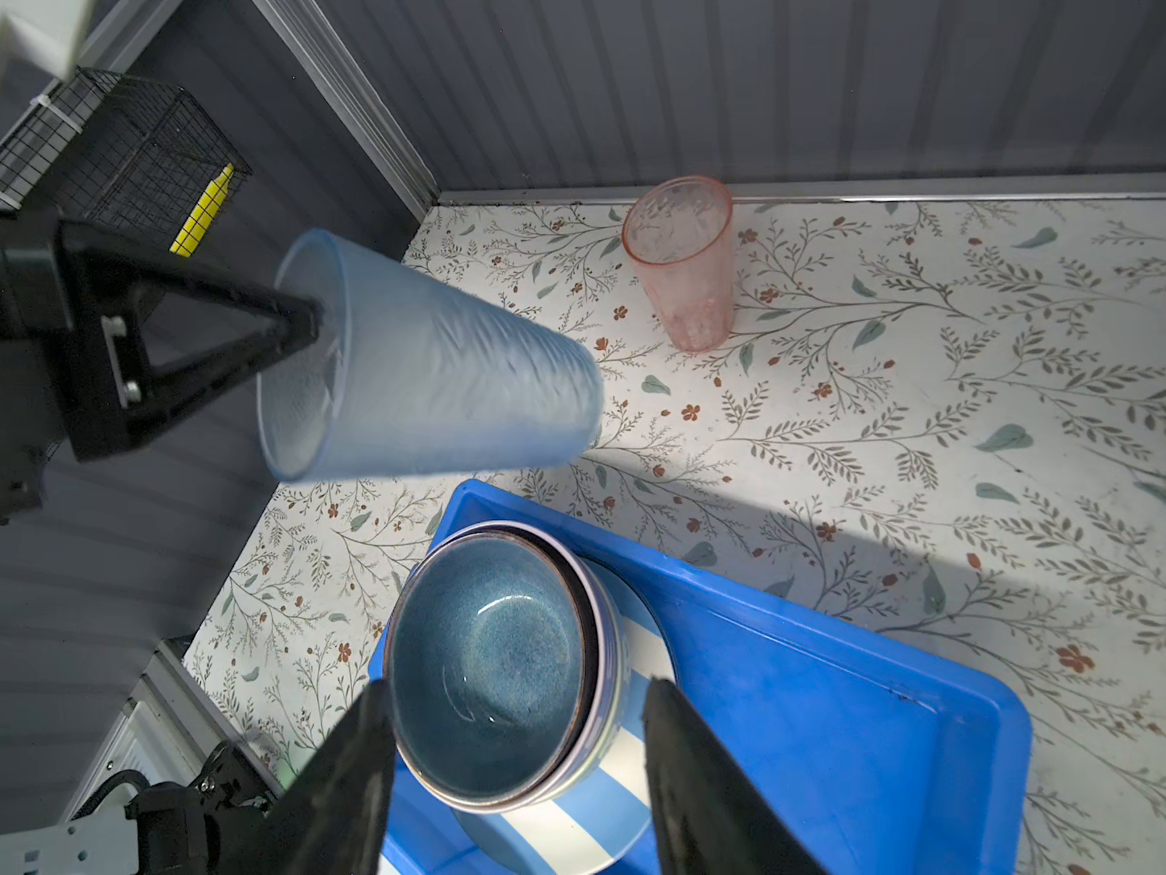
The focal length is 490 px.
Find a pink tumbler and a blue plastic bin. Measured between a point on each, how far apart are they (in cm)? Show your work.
Pink tumbler: at (675, 235), depth ≈ 42.7 cm
Blue plastic bin: at (879, 742), depth ≈ 30.9 cm
Gap across the image ≈ 35.5 cm
Depth gap = 42.7 - 30.9 = 11.8 cm
Distance = sqrt(gap across the image^2 + depth gap^2) = sqrt(35.5^2 + 11.8^2) = 37.4 cm
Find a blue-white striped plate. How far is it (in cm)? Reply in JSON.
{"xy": [564, 836], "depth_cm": 32.6}
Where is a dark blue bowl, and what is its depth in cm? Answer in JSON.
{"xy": [491, 639], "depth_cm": 35.5}
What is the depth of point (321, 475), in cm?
17.4
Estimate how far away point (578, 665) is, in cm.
28.3
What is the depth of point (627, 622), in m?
0.368
